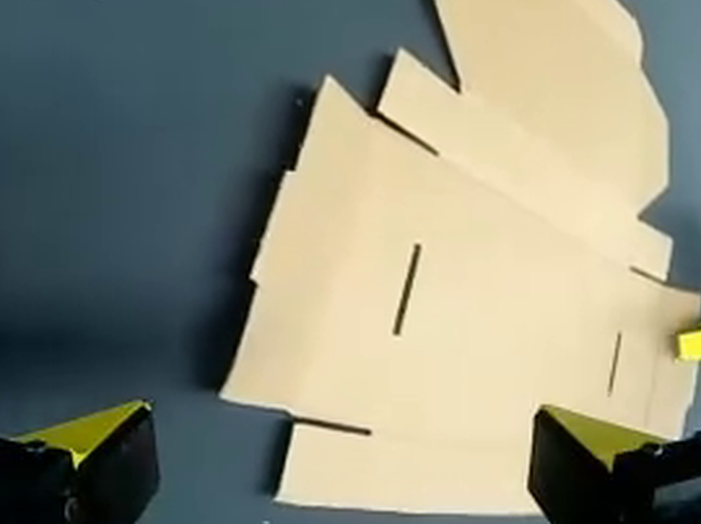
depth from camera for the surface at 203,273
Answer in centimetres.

20.5

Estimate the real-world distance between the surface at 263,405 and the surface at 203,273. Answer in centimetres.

5.9

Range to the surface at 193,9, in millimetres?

202

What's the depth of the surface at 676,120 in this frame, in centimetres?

44.2

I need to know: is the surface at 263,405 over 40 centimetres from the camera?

no

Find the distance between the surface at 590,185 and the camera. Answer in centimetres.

34.3

